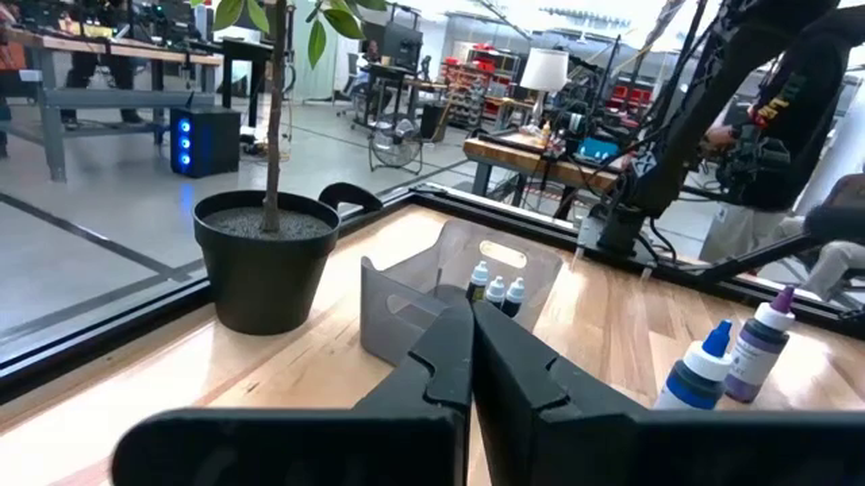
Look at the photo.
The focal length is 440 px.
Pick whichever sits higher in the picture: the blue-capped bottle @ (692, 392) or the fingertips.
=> The fingertips
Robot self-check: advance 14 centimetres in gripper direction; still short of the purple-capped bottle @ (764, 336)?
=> Yes
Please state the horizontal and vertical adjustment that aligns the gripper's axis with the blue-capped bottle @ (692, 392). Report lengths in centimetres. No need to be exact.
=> Right: 17 centimetres, down: 14 centimetres
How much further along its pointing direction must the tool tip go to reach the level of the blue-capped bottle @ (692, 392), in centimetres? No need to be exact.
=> 16 centimetres
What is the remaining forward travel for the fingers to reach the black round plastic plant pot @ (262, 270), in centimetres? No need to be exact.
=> 22 centimetres
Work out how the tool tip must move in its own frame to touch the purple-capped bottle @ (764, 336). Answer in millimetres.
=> Right: 296 millimetres, down: 161 millimetres, forward: 258 millimetres
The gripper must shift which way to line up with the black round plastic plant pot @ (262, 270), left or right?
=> Left
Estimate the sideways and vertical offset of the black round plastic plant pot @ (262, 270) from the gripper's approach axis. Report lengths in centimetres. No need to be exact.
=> Left: 15 centimetres, down: 8 centimetres
